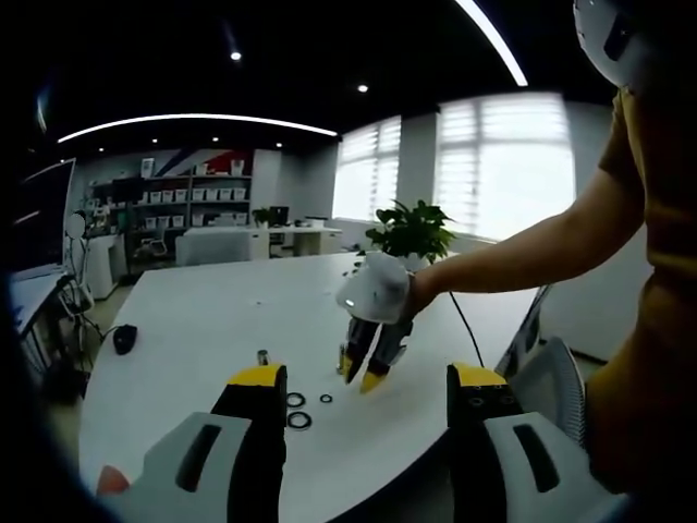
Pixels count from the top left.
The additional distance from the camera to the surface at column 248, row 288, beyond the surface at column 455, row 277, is 48 centimetres.
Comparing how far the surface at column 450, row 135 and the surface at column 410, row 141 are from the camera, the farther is the surface at column 410, row 141.
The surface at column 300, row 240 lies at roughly 315 centimetres from the camera.
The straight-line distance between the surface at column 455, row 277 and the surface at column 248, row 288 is 71 centimetres.
